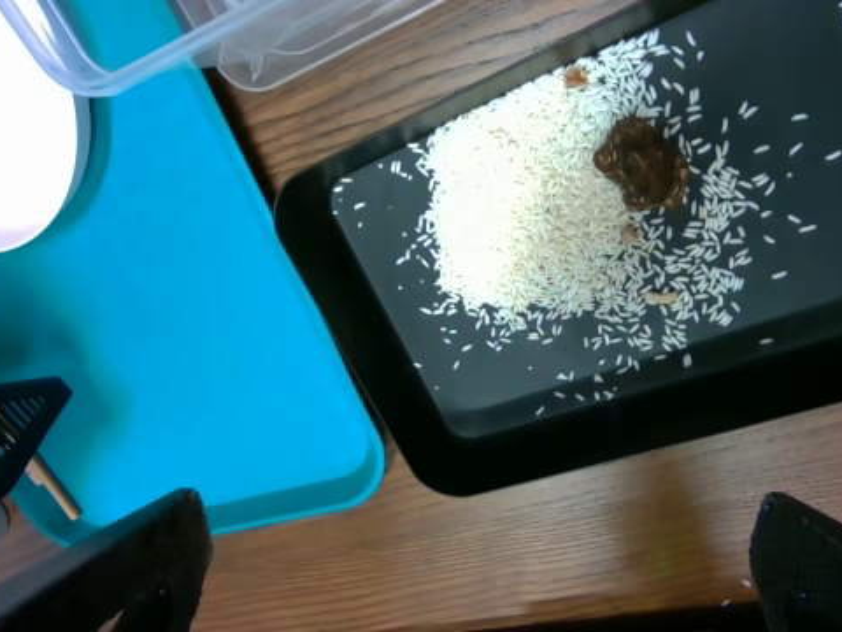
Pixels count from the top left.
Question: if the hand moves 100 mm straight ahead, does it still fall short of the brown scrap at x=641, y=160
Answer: Yes

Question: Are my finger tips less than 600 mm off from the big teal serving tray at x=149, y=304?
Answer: Yes

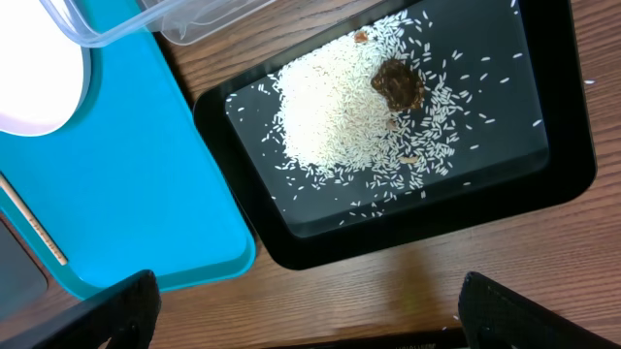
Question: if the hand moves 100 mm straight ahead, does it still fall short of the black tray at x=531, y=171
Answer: Yes

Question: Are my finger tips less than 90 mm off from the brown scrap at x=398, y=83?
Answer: No

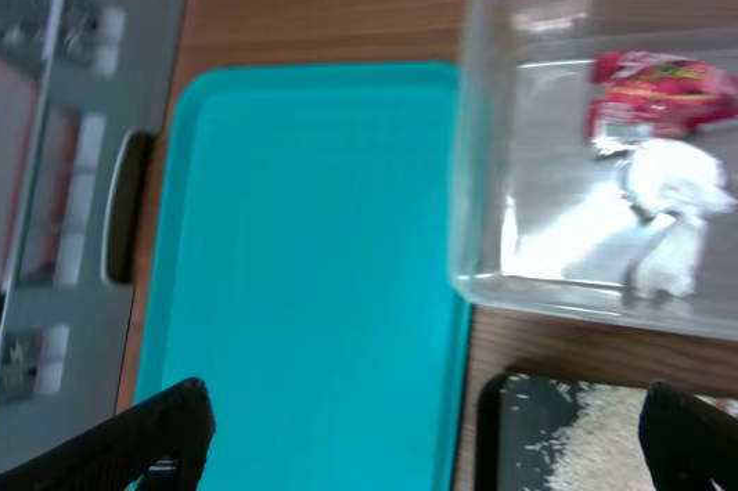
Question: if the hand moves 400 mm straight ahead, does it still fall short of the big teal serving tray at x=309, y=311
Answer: No

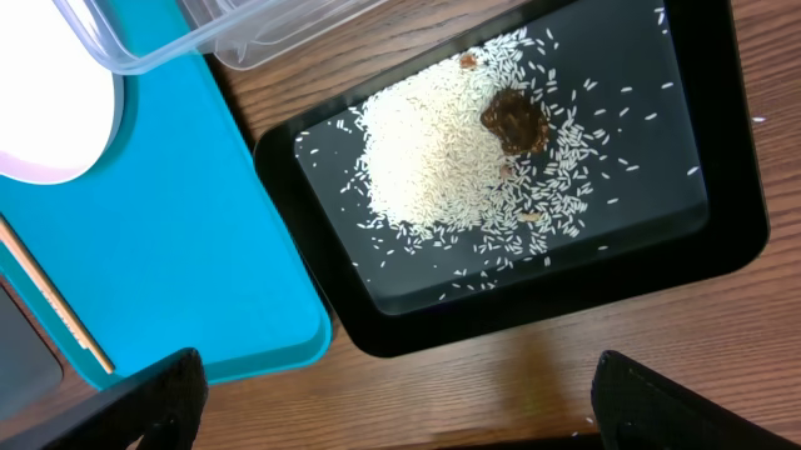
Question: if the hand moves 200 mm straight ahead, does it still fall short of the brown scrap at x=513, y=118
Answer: No

